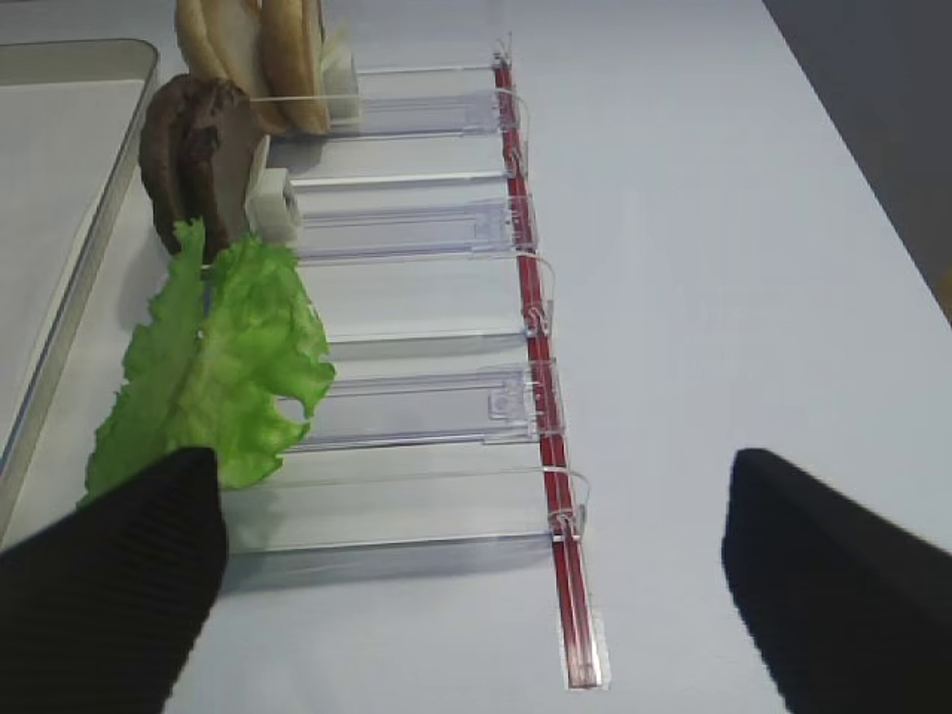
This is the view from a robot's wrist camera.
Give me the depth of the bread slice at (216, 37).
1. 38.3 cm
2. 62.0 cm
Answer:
1. 38.3 cm
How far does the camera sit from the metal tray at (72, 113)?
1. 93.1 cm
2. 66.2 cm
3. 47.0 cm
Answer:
3. 47.0 cm
